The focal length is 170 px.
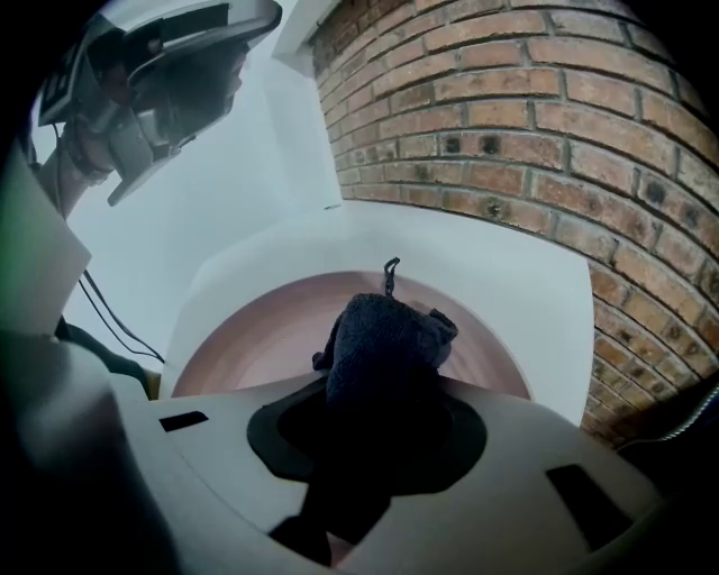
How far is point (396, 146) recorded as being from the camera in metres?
0.366

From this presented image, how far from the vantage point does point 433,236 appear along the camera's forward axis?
0.900 ft

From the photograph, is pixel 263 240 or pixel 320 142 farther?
pixel 320 142

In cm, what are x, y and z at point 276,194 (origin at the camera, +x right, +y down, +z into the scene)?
(-32.1, -33.7, 54.5)

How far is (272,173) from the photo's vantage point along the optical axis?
50.7 centimetres

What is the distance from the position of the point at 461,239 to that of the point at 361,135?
460 millimetres

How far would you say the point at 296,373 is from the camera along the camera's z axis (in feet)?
0.443

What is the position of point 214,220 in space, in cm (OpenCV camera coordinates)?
(-52.5, -22.9, 46.1)

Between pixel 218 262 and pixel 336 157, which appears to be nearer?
pixel 218 262

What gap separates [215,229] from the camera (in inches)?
18.61

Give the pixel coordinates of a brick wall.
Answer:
(539, 125)

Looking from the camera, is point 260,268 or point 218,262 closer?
point 260,268

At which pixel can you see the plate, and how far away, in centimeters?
(248, 338), 14.1 centimeters

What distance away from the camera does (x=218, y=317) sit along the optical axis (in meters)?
0.210

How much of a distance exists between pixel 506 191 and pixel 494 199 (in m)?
0.027

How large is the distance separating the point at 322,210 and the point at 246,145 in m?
0.375

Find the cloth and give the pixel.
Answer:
[388,338]

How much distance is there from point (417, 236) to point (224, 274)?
0.423 meters

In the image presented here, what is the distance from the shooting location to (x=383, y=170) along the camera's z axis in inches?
17.40

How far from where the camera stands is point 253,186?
492mm
